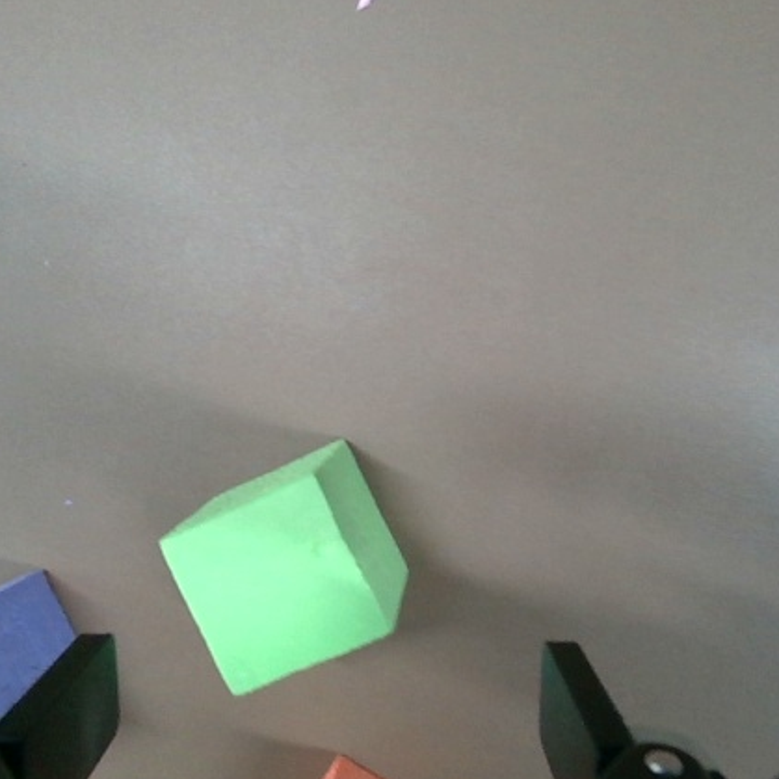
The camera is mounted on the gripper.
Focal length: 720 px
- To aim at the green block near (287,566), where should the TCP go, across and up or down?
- 1.9 centimeters left and 0.3 centimeters up should do it.
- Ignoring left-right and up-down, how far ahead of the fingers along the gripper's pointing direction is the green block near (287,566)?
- Looks like 7.2 centimeters.
